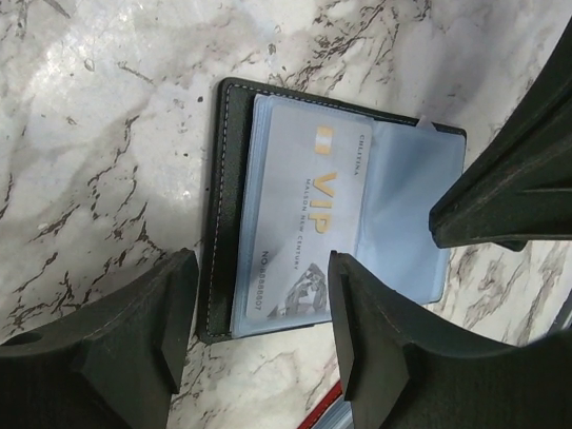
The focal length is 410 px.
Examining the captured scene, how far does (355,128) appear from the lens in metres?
0.181

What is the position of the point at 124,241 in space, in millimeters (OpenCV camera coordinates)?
(-57, 10, 144)

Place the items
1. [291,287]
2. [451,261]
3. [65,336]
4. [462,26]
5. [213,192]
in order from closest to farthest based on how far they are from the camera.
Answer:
[65,336] → [213,192] → [291,287] → [462,26] → [451,261]

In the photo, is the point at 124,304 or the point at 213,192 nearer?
the point at 124,304

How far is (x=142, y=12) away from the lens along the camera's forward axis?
0.441ft

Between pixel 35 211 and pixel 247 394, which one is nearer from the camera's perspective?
pixel 35 211

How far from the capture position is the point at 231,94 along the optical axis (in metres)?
0.152

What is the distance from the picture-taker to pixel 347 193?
185mm

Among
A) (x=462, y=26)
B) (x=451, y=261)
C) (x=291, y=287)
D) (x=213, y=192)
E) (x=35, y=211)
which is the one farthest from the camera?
(x=451, y=261)

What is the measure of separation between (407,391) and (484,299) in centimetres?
26.2

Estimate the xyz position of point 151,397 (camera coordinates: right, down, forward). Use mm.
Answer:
(-33, 44, 99)

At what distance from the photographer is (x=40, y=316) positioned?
132mm

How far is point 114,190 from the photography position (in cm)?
13.9

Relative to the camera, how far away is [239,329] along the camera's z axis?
0.166m

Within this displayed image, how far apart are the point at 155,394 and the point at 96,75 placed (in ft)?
0.320

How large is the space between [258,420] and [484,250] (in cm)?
18.8

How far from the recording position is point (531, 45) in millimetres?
277

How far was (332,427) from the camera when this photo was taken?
204 mm

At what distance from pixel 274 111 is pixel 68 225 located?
0.270 ft

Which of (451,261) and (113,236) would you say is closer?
(113,236)

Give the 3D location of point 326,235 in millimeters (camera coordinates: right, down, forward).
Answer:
(18, 9, 182)

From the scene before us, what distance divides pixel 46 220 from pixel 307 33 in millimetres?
123

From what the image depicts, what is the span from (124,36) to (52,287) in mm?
85
